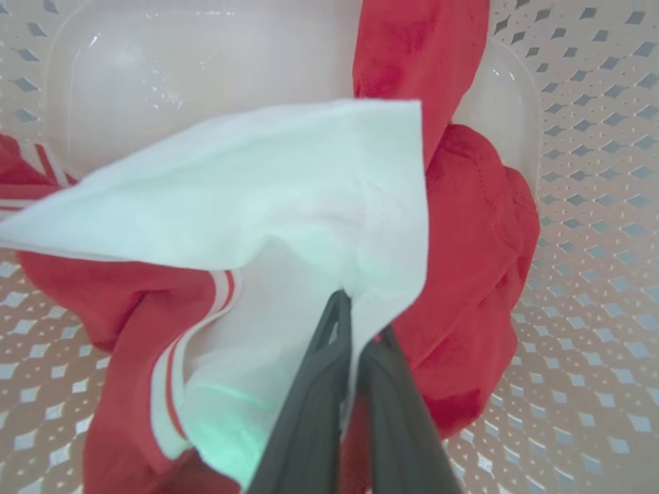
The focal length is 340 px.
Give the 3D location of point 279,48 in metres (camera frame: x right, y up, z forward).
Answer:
(-0.024, 0.093, 0.159)

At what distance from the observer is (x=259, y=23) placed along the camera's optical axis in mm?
152

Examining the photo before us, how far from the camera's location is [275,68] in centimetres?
16.2

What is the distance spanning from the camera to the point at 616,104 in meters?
0.12

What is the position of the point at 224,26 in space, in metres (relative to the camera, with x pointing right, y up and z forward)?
(-0.047, 0.099, 0.152)

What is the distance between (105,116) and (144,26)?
44 mm

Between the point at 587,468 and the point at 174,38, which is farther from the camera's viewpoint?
the point at 174,38

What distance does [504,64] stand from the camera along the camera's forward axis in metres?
0.15

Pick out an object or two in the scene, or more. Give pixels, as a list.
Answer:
- white panel [255, 193]

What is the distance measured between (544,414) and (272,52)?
0.20m

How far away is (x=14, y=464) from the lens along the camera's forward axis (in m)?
0.12

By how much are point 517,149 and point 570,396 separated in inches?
4.63

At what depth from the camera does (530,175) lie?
161 millimetres

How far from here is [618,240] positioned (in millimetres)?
124

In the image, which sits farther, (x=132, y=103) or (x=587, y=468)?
(x=132, y=103)

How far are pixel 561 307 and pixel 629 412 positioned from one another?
4.9 cm

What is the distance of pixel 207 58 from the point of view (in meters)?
0.16
